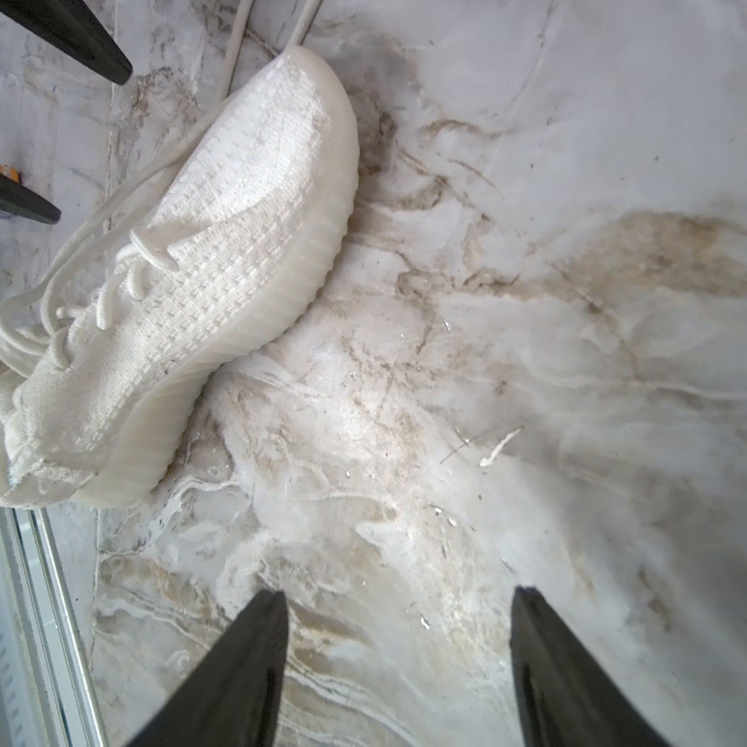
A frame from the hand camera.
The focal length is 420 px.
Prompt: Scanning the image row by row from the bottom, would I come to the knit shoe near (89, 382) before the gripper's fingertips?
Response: no

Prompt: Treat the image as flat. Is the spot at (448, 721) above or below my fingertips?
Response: below

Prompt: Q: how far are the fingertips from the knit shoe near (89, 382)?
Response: 15.8 centimeters

